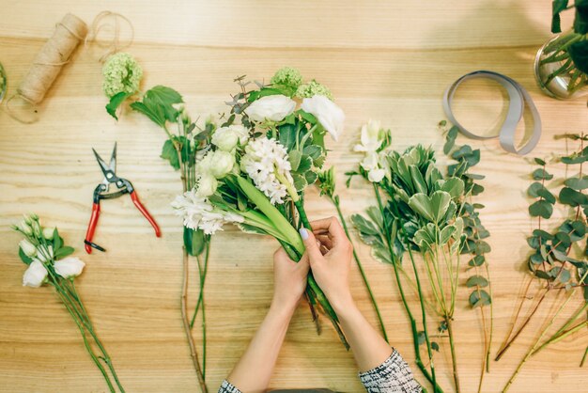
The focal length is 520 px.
Question: Please tell me the depth of the grey ribbon roll near [511, 116] as seen from the camera.
Answer: 0.915 metres

Question: Compute the depth of the twine spool near [49, 63] in camera coordinates.
Answer: 0.909 metres

Question: If I'm looking through this camera, how far away is the spot at pixel [569, 271]?
Answer: 0.895 metres

Question: distance camera the pruning shears near [109, 195]
Answer: 0.909 metres

Question: How much distance separates the camera from the spot at pixel [399, 232]?
Answer: 0.883 metres

